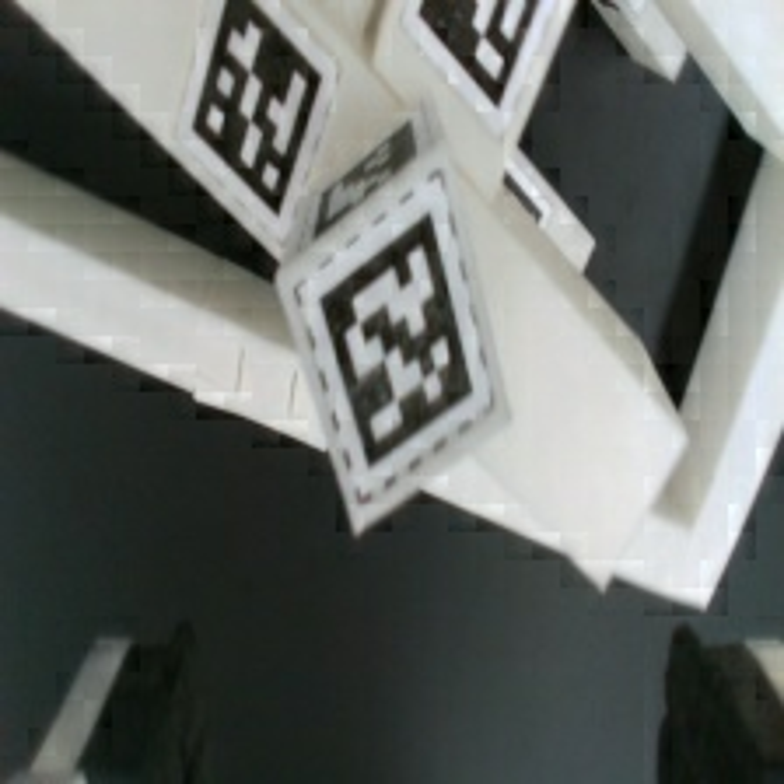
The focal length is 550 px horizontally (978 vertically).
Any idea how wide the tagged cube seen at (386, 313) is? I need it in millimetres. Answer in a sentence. Edge to edge, the tagged cube seen at (386, 313) spans 30 mm.
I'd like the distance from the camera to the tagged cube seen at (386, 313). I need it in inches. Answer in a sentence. The distance from the camera to the tagged cube seen at (386, 313) is 3.6 in.
